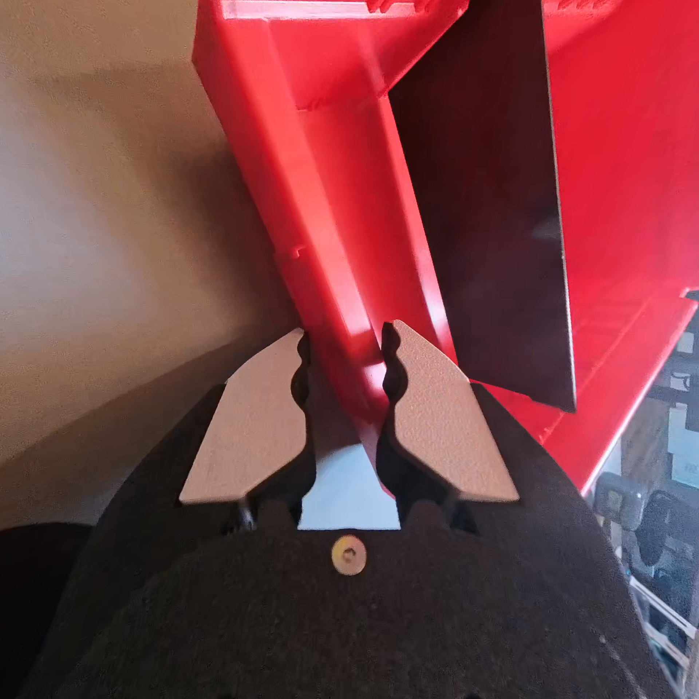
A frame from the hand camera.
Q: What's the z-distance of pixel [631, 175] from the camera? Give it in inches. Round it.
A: 9
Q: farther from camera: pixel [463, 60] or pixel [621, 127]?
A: pixel [621, 127]
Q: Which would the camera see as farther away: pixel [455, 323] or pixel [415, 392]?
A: pixel [455, 323]
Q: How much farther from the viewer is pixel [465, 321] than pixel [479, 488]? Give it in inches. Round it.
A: 5
